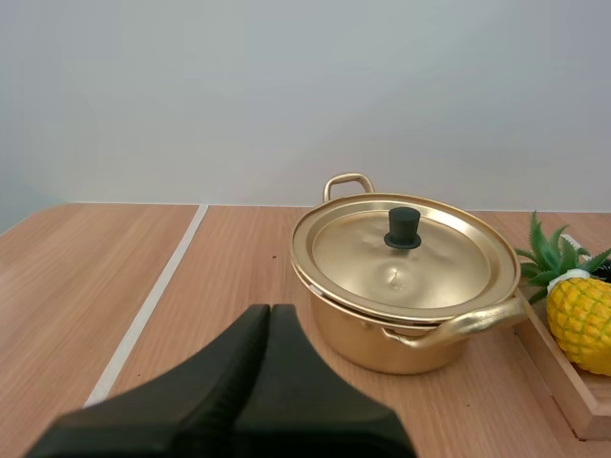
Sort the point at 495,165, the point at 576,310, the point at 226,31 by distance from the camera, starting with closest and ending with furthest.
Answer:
the point at 576,310
the point at 226,31
the point at 495,165

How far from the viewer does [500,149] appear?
0.452m

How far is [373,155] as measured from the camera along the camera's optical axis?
1.512ft

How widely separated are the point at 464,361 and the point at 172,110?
1.321ft

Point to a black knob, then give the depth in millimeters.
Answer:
(403,227), 271 millimeters

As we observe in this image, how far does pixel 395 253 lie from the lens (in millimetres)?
273

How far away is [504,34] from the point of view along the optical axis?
38.7cm

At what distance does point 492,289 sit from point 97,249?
393mm

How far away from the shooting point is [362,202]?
0.348 m

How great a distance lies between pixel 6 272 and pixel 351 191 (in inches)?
15.37

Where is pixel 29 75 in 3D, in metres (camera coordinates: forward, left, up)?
(0.420, 0.323, 0.173)

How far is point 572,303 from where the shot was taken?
0.256 m

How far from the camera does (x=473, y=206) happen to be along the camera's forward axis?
0.494 m

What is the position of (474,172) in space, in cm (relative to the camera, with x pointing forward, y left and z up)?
(46.9, -20.7, 6.9)

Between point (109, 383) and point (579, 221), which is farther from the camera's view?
point (579, 221)

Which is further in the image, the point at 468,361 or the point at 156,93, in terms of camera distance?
the point at 156,93

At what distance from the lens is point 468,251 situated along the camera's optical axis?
285 mm

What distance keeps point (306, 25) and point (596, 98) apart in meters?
0.337
